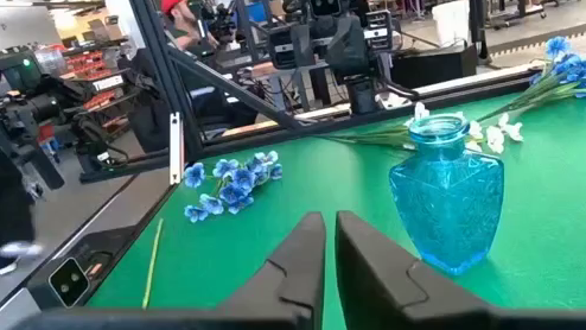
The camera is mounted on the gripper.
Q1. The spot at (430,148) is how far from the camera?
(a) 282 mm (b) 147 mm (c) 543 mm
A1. a

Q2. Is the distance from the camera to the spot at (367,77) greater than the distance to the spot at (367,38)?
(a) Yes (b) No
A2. a

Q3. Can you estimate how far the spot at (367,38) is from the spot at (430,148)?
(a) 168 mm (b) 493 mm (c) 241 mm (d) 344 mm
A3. d

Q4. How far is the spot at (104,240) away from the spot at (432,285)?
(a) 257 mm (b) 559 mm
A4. b

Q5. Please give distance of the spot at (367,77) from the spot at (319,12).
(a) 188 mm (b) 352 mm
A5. a

